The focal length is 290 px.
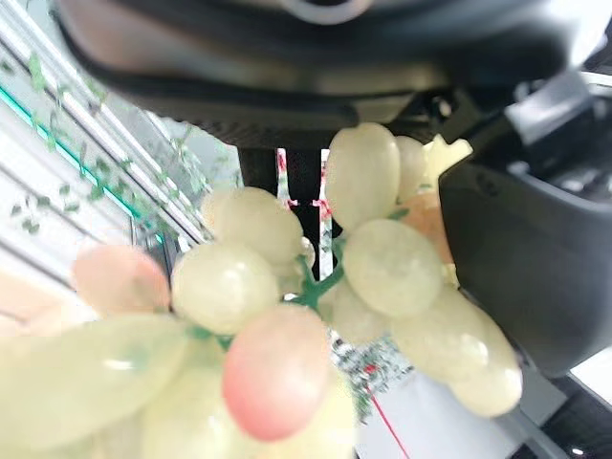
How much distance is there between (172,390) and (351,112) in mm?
72

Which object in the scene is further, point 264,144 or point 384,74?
point 264,144

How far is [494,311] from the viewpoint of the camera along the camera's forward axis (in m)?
0.072

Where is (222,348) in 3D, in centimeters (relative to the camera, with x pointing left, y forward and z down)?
(2.3, 6.7, 2.6)

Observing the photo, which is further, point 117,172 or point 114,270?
point 117,172

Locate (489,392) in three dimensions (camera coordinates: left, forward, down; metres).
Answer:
(-0.040, 0.068, 0.037)

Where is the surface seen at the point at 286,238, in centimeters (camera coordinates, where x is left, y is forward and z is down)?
(1.0, 8.2, 0.1)

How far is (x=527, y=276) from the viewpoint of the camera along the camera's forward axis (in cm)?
6.2

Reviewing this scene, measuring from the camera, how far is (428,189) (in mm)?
75

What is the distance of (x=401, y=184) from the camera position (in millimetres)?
74

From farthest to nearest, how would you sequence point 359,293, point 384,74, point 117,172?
point 117,172, point 359,293, point 384,74

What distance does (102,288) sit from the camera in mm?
73

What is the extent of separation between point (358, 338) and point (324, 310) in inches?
0.46

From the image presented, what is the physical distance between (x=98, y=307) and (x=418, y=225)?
0.086m

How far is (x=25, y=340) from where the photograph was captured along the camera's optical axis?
2.42 inches

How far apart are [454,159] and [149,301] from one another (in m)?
0.084

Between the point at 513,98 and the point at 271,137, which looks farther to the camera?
the point at 271,137

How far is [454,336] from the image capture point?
0.218ft

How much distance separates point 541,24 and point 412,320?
6.0 centimetres

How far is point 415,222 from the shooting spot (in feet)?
0.248

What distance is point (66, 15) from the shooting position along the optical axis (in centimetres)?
4.6

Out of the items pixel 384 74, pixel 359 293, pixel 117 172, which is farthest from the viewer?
pixel 117 172
